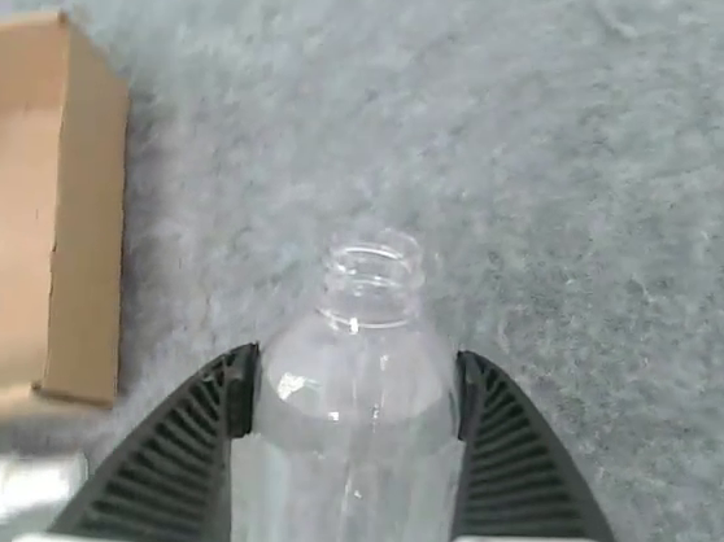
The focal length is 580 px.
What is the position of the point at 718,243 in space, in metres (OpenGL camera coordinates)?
(0.136, 0.011, -0.226)

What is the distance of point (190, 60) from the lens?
0.280 m

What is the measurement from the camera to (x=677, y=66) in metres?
0.247

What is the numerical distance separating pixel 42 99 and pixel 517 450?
0.894ft

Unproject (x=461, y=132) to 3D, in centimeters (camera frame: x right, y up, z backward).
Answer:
(4.3, 5.9, -25.2)

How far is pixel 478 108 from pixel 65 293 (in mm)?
180

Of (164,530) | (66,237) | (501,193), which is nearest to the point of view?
(164,530)

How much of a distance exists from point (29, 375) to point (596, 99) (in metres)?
0.267

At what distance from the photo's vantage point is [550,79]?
25.3 cm

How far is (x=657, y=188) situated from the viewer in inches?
9.24

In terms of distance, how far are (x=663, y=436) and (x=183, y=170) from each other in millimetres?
222

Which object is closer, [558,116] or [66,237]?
[66,237]

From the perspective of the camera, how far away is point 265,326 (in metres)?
0.240

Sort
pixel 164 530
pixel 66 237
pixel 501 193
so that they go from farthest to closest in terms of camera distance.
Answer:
pixel 501 193, pixel 66 237, pixel 164 530

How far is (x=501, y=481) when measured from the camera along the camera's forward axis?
0.308ft

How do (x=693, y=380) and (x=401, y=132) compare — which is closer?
(x=693, y=380)

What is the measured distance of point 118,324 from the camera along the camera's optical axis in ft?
0.785

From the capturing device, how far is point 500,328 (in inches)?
8.97

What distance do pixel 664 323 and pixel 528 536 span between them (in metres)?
0.166

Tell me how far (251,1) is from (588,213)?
18.6 centimetres

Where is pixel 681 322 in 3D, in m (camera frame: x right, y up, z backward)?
(0.119, -0.019, -0.220)

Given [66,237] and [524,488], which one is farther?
[66,237]

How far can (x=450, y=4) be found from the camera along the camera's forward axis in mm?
269
